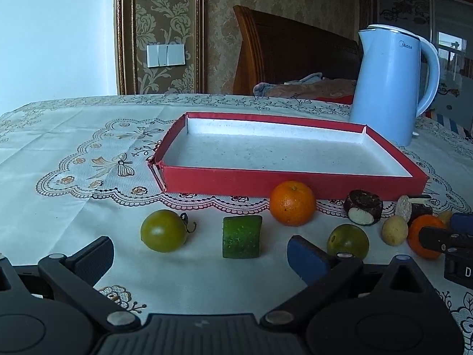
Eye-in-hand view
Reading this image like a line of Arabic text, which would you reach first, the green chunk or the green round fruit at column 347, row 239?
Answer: the green round fruit
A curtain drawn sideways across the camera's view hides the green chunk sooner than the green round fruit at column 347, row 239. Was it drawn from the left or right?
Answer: left
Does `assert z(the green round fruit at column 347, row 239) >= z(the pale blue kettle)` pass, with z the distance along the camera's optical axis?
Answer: no
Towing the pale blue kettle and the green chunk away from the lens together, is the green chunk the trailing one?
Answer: yes
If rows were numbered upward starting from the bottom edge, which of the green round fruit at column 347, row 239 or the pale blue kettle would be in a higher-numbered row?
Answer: the pale blue kettle
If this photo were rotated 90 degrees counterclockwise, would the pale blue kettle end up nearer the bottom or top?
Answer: top
